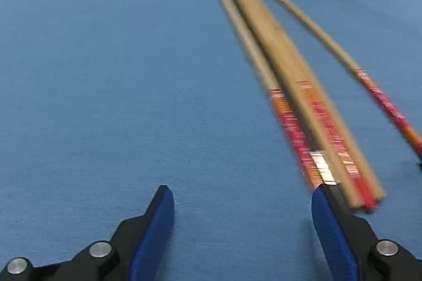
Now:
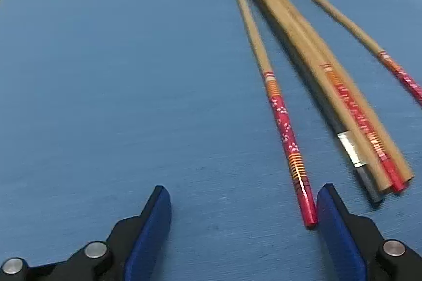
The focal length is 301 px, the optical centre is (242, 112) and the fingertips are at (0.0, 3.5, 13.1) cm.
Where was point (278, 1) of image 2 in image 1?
[262, 14]
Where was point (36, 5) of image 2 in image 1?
[26, 6]
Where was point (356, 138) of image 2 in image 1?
[330, 156]
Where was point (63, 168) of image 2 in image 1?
[54, 170]
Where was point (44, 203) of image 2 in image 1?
[36, 203]
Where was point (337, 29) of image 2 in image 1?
[316, 45]
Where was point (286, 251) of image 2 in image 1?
[274, 259]
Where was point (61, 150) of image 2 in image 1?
[51, 152]
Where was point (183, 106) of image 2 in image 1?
[170, 114]
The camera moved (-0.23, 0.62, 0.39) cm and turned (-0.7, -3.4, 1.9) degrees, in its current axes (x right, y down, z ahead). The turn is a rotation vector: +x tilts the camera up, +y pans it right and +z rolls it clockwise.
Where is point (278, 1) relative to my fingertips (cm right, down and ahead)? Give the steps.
Match in image 1: (262, 14)
Lens distortion: small
With the camera's turn undone = (262, 14) rotated by (0.7, 3.4, -1.9) degrees = (277, 8)
Parallax in y = 8 - 1 = 7 px, too small to triangulate
Estimated depth ≈ 22.1 cm
Right of the camera ≈ 2.9 cm
Down from the camera ≈ -8.6 cm
Offset = (right, down, depth) - fingertips = (2.9, -8.6, 22.1) - (0.0, 3.5, 13.1) = (2.9, -12.1, 9.0) cm
If I closed now, would that point be between the fingertips? no
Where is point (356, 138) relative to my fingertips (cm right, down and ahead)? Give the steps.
Match in image 1: (330, 156)
Lens distortion: too large to triangulate
Estimated depth ≈ 14.4 cm
Right of the camera ≈ 5.8 cm
Down from the camera ≈ 1.3 cm
Offset = (right, down, depth) - fingertips = (5.8, 1.3, 14.4) - (0.0, 3.5, 13.1) = (5.8, -2.2, 1.3) cm
If I closed now, would that point be between the fingertips? no
